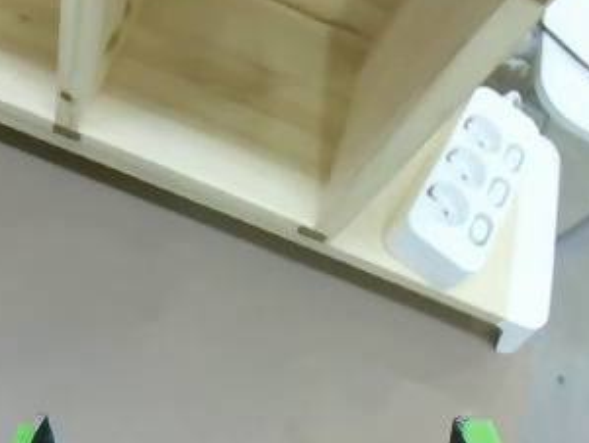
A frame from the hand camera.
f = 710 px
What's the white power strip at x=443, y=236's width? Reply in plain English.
To fit around the white power strip at x=443, y=236, the fingers should spread 7.0cm.
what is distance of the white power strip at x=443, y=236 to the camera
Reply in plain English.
The depth of the white power strip at x=443, y=236 is 50.0cm.
